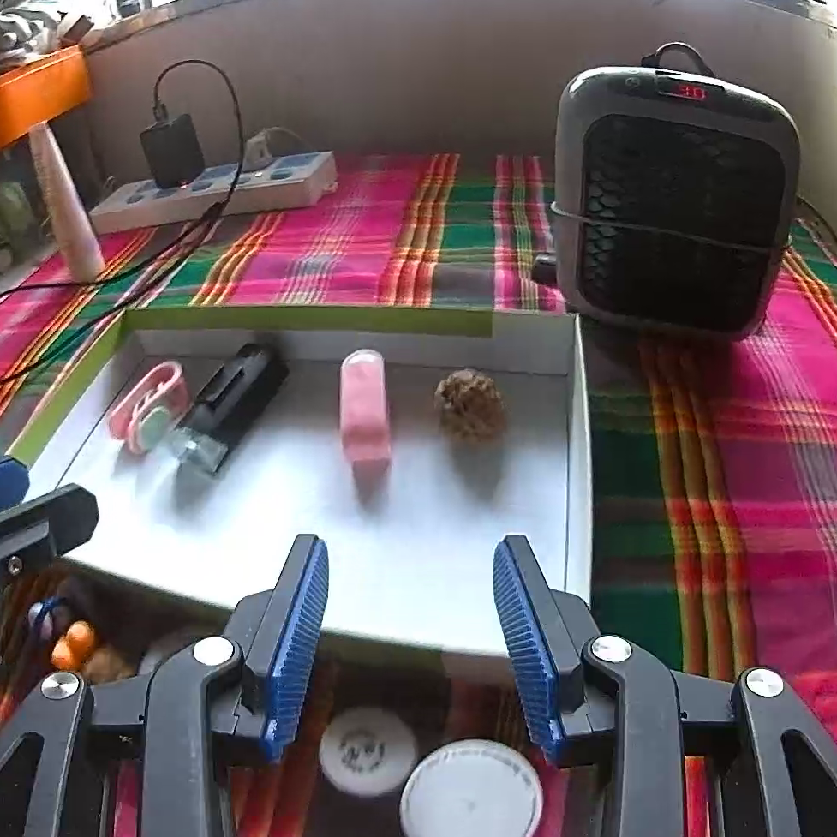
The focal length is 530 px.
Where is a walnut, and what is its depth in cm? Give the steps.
Location: (469, 401)
Endpoints: (462, 369), (477, 441)
Size in pixels = sqrt((477 - 462)^2 + (441 - 369)^2) = 74 px
Actual size ≈ 2.8 cm
Depth = focal length * actual size / size in pixels = 530 * 2.8 / 74 = 20.1 cm
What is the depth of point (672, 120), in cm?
17.3
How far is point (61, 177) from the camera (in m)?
0.32
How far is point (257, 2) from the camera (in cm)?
42.0
